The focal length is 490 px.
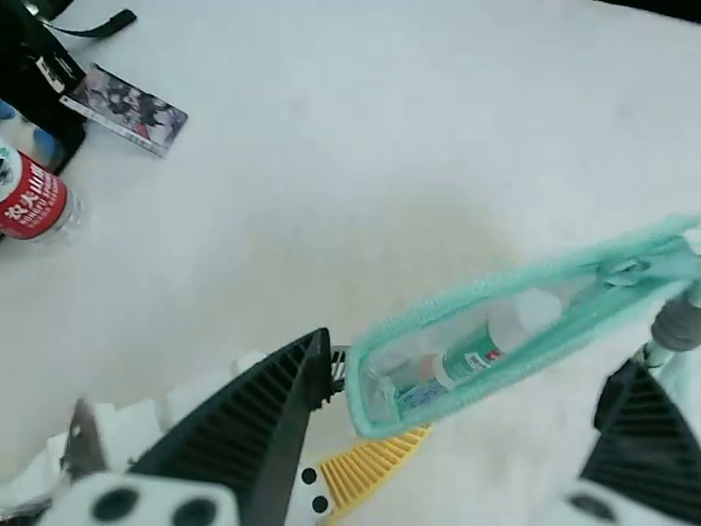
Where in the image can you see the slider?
[625, 269]

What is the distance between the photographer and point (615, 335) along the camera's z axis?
1.042 feet

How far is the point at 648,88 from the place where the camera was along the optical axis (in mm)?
371

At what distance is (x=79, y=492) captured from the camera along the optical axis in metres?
0.07

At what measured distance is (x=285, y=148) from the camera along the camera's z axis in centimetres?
42.4

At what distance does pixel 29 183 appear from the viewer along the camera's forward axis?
382 mm

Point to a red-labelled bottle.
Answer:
[27, 202]

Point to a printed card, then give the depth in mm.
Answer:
(125, 106), 453 mm

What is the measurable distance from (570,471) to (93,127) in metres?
0.50

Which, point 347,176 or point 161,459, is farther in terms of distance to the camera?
point 347,176

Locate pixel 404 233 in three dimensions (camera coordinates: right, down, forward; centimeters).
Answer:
(3.3, -2.2, 37.2)

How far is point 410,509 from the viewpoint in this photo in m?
0.31

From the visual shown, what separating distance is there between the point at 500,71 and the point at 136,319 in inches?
13.99

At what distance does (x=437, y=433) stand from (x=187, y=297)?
217 mm

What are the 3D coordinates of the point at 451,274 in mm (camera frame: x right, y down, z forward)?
(66, 8, 354)

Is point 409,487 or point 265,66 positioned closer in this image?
point 409,487

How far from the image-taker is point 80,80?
45.3 centimetres

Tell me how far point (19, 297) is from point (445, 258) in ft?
1.20

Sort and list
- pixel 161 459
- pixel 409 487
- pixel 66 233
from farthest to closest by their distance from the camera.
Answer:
pixel 66 233, pixel 409 487, pixel 161 459

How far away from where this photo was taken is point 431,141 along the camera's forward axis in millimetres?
395
